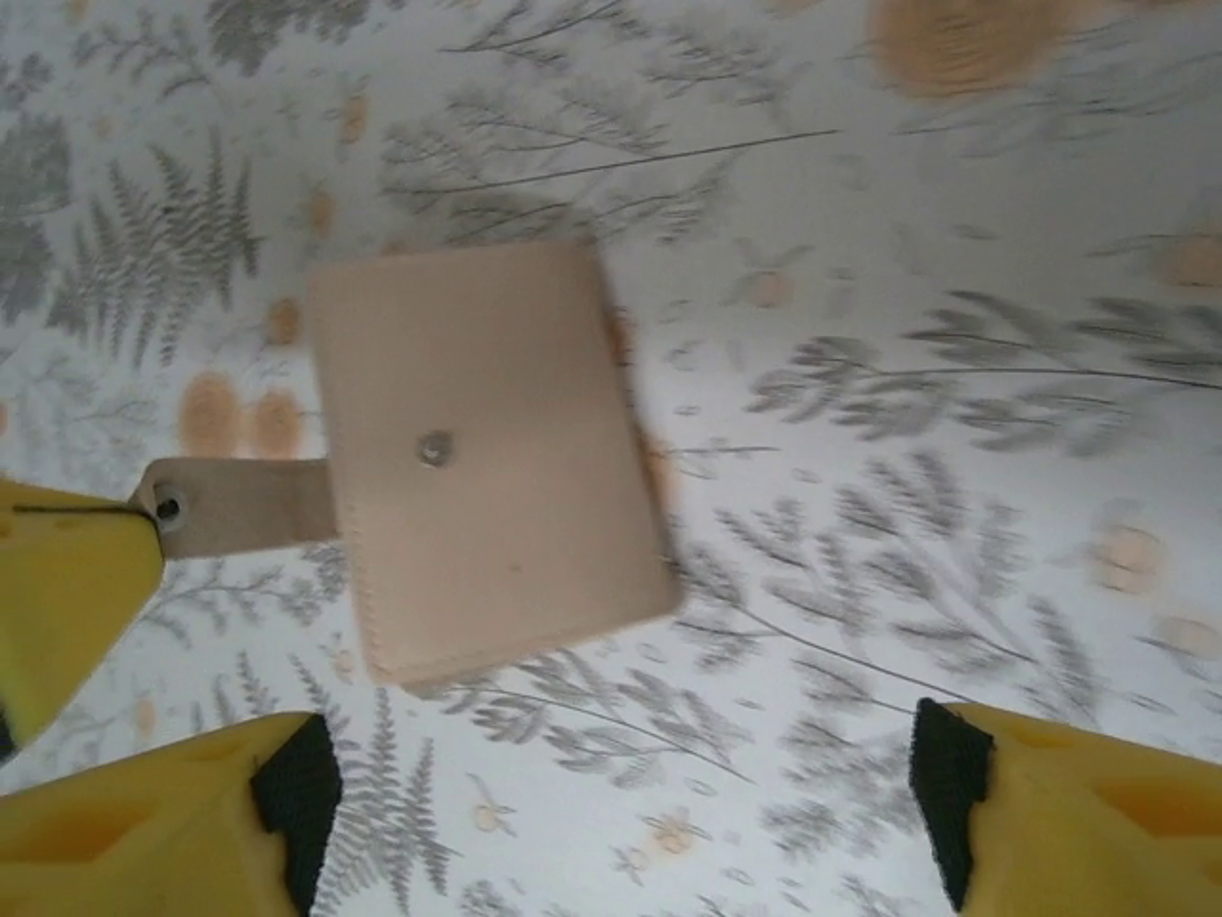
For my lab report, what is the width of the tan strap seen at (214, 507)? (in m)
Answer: 0.020 meters, roughly.
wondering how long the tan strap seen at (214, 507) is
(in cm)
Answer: It measures roughly 4.2 centimeters.
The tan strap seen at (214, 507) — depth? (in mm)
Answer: That's 156 millimeters.
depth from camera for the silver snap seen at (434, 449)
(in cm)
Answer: Depth: 18.1 centimeters.
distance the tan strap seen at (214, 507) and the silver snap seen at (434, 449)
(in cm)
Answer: The distance is about 4.9 centimeters.
